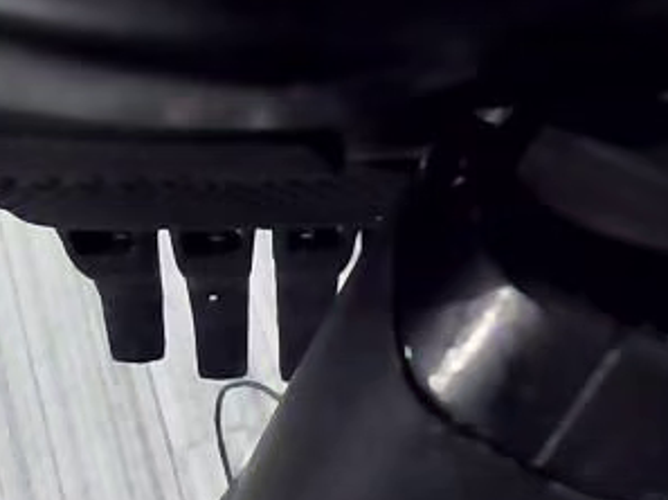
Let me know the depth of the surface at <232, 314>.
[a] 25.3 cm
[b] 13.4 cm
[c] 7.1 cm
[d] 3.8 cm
b

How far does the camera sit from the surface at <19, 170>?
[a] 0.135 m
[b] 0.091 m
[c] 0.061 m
c

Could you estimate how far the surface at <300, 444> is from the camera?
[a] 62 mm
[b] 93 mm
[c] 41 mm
a

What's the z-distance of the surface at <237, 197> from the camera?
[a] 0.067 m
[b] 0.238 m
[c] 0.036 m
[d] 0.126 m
a

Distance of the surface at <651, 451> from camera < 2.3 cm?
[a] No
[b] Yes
a

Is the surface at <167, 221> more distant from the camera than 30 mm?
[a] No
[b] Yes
b

